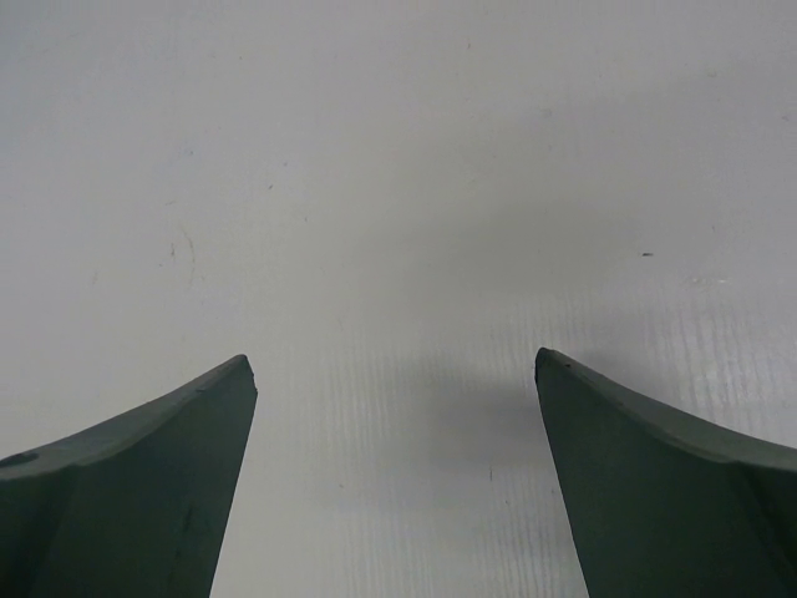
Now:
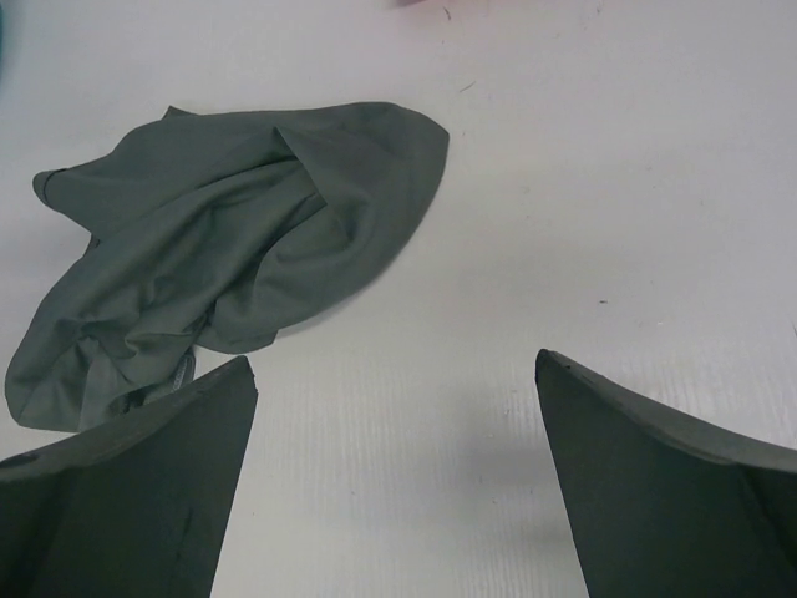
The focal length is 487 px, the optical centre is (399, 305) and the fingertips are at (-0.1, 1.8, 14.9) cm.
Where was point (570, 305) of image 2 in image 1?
[605, 259]
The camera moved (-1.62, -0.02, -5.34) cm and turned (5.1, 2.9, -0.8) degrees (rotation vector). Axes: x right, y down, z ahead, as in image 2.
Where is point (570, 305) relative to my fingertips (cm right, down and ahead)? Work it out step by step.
Match in image 1: (605, 259)
Lens distortion: small
With the camera's turn undone = (605, 259) rotated by (-5.1, -2.9, 0.8) degrees = (576, 306)
Disparity in x = 576 − 570 = 6 px, too small to triangulate
Estimated depth ≈ 27.6 cm
Right of the camera = (x − centre x) × depth ÷ focal length = (570 − 399) × 27.6 ÷ 487 = 9.7 cm
Down from the camera = (y − centre y) × depth ÷ focal length = (305 − 305) × 27.6 ÷ 487 = 0.0 cm
From the fingertips = (right, down, depth) − fingertips = (9.7, 0.0, 27.6) − (-0.1, 1.8, 14.9) = (9.8, -1.8, 12.7) cm
Is that point where the fingertips would close? no
